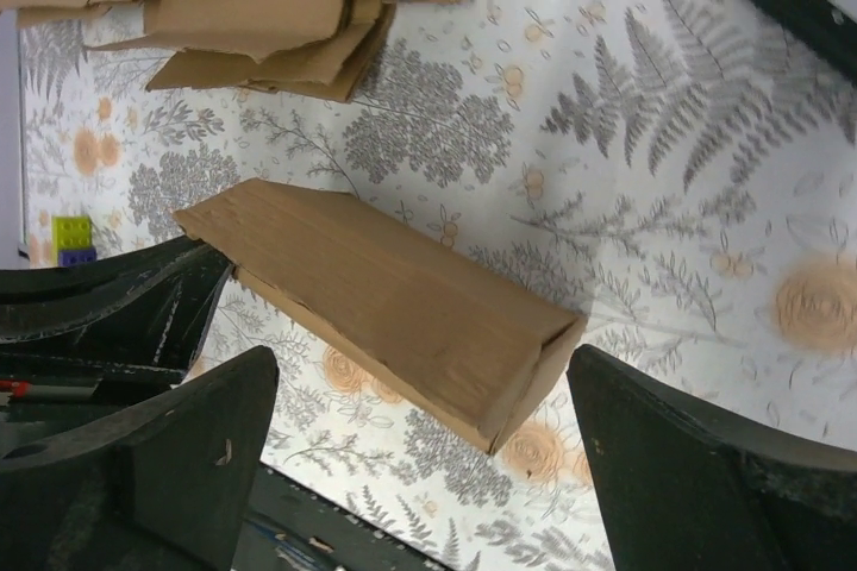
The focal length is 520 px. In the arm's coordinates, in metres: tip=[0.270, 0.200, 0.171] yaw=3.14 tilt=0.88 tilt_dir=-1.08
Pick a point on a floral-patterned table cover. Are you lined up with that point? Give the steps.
Floral-patterned table cover: pixel (625, 145)
Where the gripper would land if lowered straight down: (513, 315)
Error right in the picture ≈ 0.027 m
Error up in the picture ≈ 0.078 m
Picture right, in the arm's axes = (cos(yaw), sin(yaw)) = (cos(3.14), sin(3.14)) = (-1.000, 0.002)
Picture up, in the arm's axes = (-sin(yaw), cos(yaw)) = (-0.002, -1.000)
Move = error right × picture right + error up × picture up = 0.027 × (-1.000, 0.002) + 0.078 × (-0.002, -1.000) = (-0.027, -0.078) m
Target = tip + move = (0.270, 0.200) + (-0.027, -0.078) = (0.243, 0.122) m
Length of the move = √((-0.027)² + (-0.078)²) = 0.083 m
Lined up (within 0.02 m)? 0.083 ≥ 0.02, so no
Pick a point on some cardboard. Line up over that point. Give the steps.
Cardboard: pixel (446, 330)
Where the gripper would land if lowered straight down: (513, 315)
Error right in the picture ≈ -0.022 m
Error up in the picture ≈ -0.006 m
Picture right, in the arm's axes = (cos(yaw), sin(yaw)) = (cos(3.14), sin(3.14)) = (-1.000, 0.002)
Picture up, in the arm's axes = (-sin(yaw), cos(yaw)) = (-0.002, -1.000)
Move = error right × picture right + error up × picture up = -0.022 × (-1.000, 0.002) + (-0.006) × (-0.002, -1.000) = (0.022, 0.006) m
Target = tip + move = (0.270, 0.200) + (0.022, 0.006) = (0.292, 0.206) m
Length of the move = √(0.022² + 0.006²) = 0.023 m
Already lined up (within 0.02 m)? 0.023 ≥ 0.02, so no
